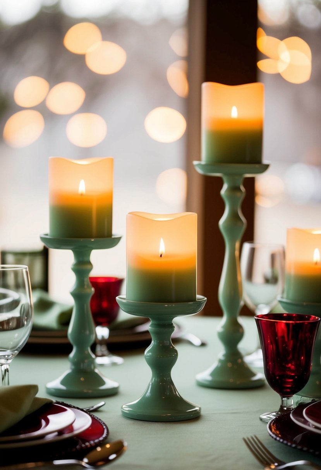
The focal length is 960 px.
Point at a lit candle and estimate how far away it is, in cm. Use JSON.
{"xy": [162, 257], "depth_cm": 103.3}
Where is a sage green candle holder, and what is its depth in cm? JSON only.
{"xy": [231, 278], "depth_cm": 121.0}
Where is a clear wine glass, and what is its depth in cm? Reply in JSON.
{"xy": [261, 282], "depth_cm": 132.6}
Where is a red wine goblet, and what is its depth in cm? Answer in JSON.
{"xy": [286, 354], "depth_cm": 97.9}
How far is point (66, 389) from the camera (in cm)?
110.5
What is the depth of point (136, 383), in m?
1.15
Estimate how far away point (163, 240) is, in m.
1.03
